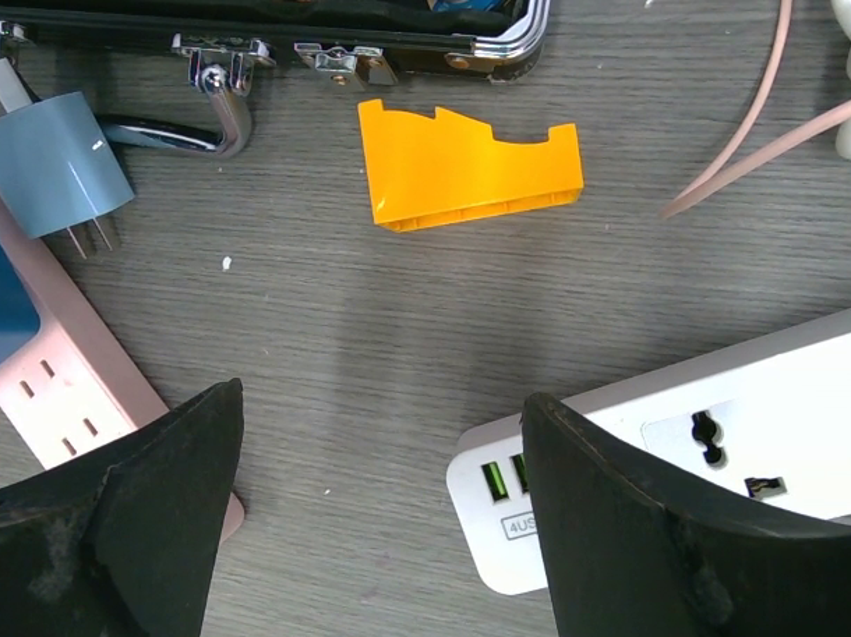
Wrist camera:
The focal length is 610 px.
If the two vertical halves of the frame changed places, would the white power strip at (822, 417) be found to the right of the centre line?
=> no
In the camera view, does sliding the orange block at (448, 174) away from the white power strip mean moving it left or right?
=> left
